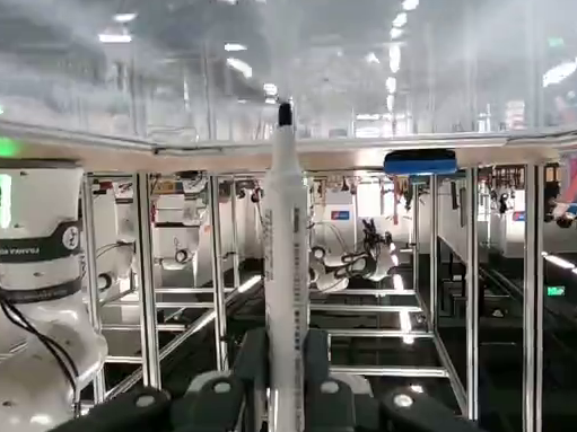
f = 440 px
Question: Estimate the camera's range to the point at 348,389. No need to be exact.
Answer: 11 centimetres.

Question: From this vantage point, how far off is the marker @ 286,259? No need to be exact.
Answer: 14 centimetres.

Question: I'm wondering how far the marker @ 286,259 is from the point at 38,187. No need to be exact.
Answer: 65 centimetres.

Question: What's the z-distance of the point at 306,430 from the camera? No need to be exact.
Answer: 9 centimetres.

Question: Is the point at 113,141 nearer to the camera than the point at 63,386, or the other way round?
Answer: The point at 113,141.

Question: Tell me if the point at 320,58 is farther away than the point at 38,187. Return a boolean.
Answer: False

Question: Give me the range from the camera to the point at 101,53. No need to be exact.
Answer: 12 centimetres.

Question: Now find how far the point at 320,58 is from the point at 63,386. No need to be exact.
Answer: 71 centimetres.

